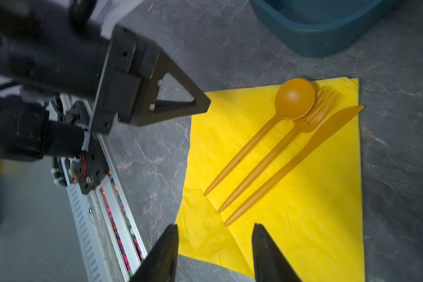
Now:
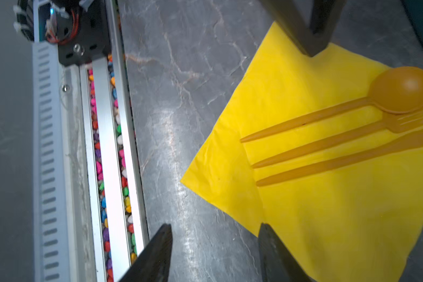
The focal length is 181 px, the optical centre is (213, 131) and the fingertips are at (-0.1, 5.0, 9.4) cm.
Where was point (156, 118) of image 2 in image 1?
[147, 204]
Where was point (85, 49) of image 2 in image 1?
[93, 176]
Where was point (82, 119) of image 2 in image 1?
[105, 227]
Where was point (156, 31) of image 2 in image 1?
[129, 141]
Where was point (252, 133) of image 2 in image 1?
[209, 185]
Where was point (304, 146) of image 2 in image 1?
[248, 177]
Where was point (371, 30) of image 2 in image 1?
[260, 62]
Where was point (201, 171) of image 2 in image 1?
[181, 234]
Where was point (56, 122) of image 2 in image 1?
[91, 237]
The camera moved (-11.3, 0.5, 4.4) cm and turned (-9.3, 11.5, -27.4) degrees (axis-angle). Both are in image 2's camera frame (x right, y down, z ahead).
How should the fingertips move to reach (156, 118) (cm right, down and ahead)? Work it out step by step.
Match in image 1: (147, 204)
Lens distortion: small
With the camera's turn undone = (147, 204) rotated by (9.3, -11.5, 27.4) degrees = (84, 129)
Shift in x = 84 - 156 = -72 px
Pixels from centre = 84 - 213 = -129 px
Depth = (focal length * move right - pixels from centre * move ahead) / shift = (181 * (-11.3) - (-129) * 4.4) / (-72) = (-2045.3 - (-567.6)) / (-72) = -1477.7 / (-72) = 20.5 cm
Right of the camera = (x - centre x) * depth / focal length = (156 - 213) * 20.5 / 181 = -6.5 cm
Down from the camera = (y - centre y) * depth / focal length = (118 - 131) * 20.5 / 181 = -1.5 cm
From the fingertips = (right, down, depth) - fingertips = (-6.5, -1.5, 20.5) - (-0.1, 5.0, 9.4) = (-6.4, -6.5, 11.1) cm
Between the fingers? no
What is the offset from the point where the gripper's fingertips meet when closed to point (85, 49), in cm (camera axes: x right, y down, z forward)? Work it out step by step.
Match in image 1: (93, 176)
Lens distortion: small
With the camera's turn undone = (93, 176) rotated by (9.3, -11.5, 27.4) degrees = (31, 72)
Shift in x = 31 - 85 = -54 px
Pixels from centre = 31 - 213 = -182 px
Depth = (focal length * move right - pixels from centre * move ahead) / shift = (181 * (-11.3) - (-182) * 4.4) / (-54) = (-2045.3 - (-800.8)) / (-54) = -1244.5 / (-54) = 23.0 cm
Right of the camera ~ -16.3 cm
Down from the camera ~ -9.8 cm
From the fingertips = (right, down, depth) - fingertips = (-16.3, -9.8, 23.0) - (-0.1, 5.0, 9.4) = (-16.2, -14.8, 13.6) cm
Between the fingers? no
